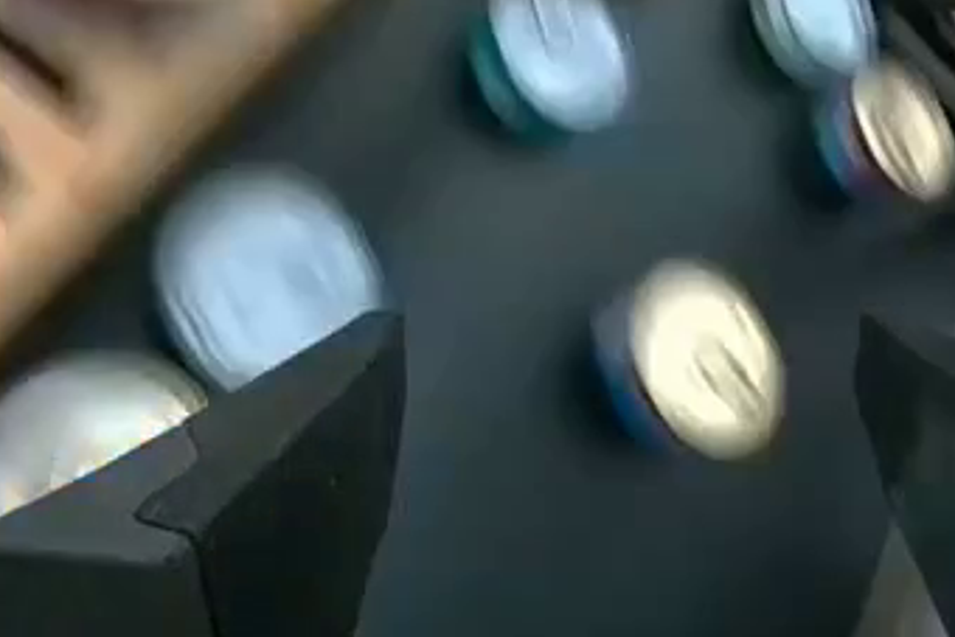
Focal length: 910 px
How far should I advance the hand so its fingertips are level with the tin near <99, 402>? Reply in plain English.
Around 6.7 in to go.
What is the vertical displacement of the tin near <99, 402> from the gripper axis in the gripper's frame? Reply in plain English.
Target offset 4.7 in down.
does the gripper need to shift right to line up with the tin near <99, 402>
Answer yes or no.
no
